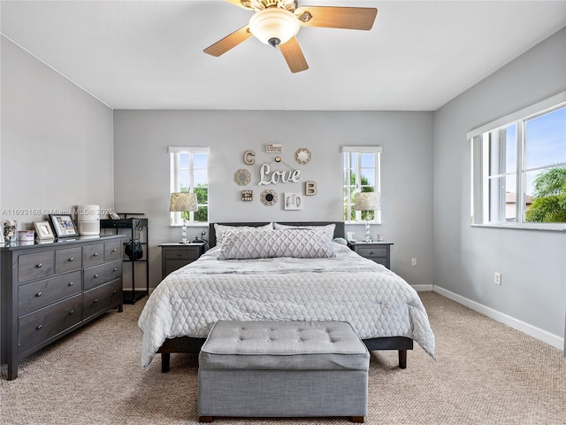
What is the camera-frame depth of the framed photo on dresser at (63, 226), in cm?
326.0
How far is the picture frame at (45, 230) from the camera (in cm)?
296.9
